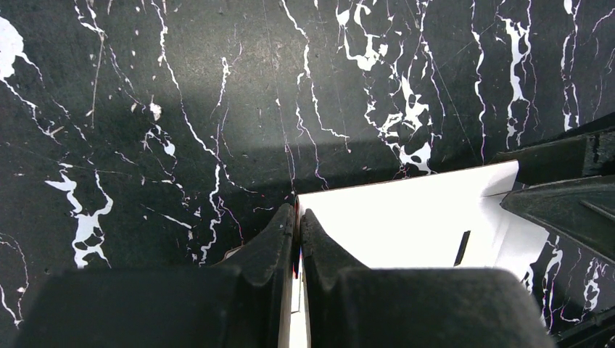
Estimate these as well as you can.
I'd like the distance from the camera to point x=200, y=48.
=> Roughly 17.2 centimeters from the viewpoint.
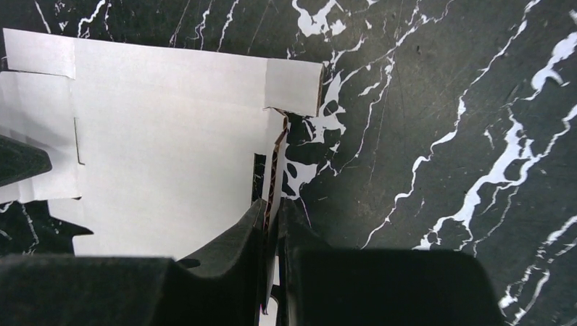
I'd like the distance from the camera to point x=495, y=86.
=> Roughly 16.1 centimeters from the viewpoint.
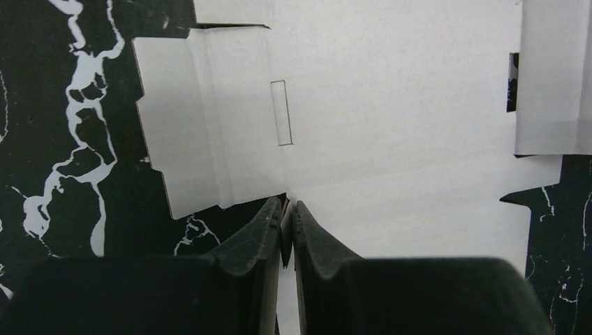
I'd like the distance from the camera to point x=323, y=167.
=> Roughly 15.3 centimeters from the viewpoint.
